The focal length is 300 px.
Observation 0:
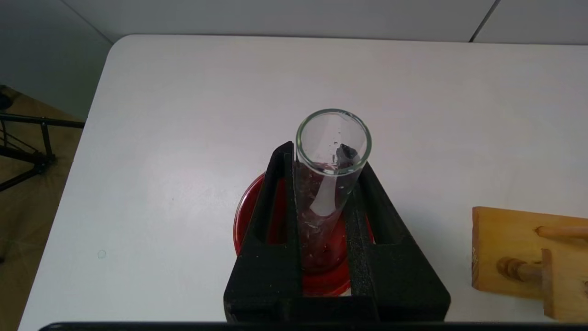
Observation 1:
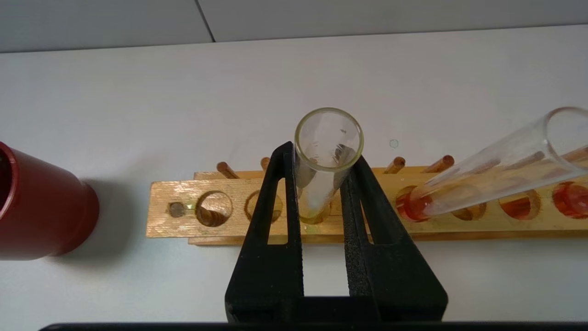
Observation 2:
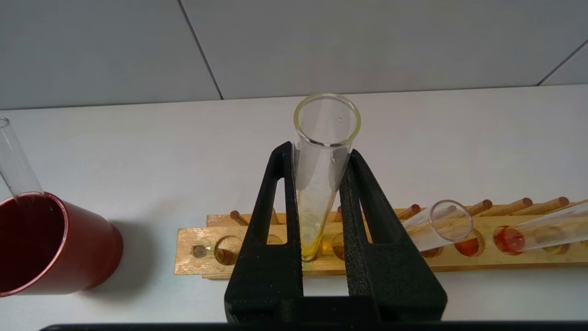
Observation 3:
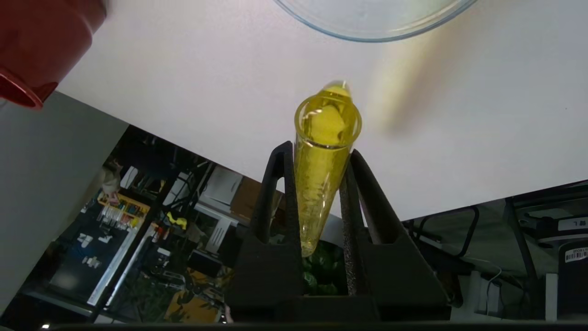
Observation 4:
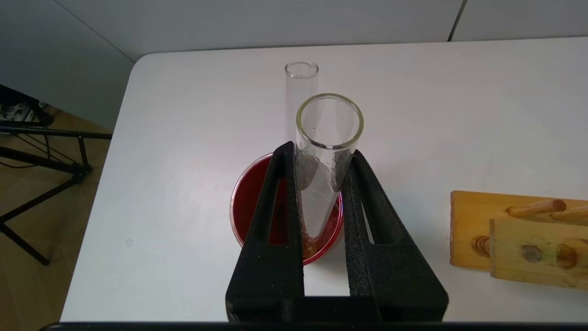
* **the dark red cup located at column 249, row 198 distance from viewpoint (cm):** 23
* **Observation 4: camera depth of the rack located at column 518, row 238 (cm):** 17
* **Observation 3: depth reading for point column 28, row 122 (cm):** 52
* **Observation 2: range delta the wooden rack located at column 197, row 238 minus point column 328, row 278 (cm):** -7
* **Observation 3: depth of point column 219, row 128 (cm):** 36
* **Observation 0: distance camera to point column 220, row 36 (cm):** 33
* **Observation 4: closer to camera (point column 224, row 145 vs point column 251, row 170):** point column 251, row 170
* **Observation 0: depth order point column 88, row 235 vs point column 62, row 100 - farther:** point column 62, row 100
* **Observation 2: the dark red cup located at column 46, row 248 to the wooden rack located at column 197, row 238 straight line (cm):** 19
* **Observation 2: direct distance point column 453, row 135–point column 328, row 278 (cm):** 22
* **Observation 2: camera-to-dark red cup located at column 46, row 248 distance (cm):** 29
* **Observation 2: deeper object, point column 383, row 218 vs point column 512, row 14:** point column 512, row 14
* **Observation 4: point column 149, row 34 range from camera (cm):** 36
